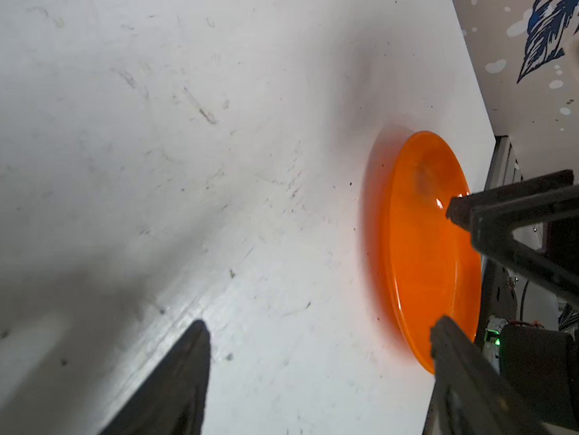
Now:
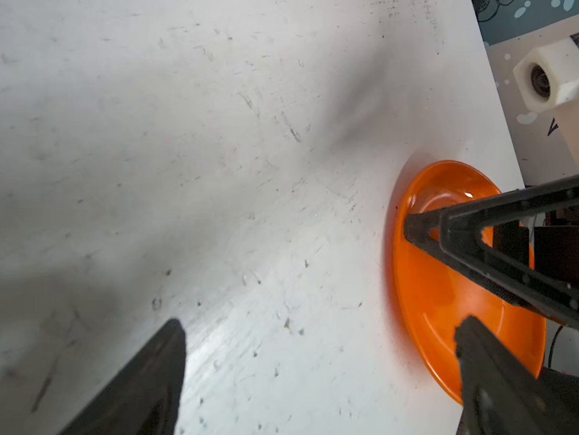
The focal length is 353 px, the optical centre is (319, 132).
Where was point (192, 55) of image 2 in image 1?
[23, 21]
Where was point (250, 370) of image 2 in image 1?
hidden
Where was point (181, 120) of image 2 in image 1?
[10, 116]
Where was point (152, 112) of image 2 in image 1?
out of view
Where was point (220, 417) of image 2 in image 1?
out of view
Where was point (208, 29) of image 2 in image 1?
out of view
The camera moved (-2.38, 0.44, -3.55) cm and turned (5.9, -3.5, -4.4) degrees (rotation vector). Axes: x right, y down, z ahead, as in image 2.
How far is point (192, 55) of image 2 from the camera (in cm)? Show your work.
Match in image 1: (23, 21)
Lens distortion: small, but non-square pixels can throw off triangulation
Depth ≈ 14.3 cm
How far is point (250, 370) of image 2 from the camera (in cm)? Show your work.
Match in image 1: hidden, so can't triangulate
Depth ≈ 13.9 cm
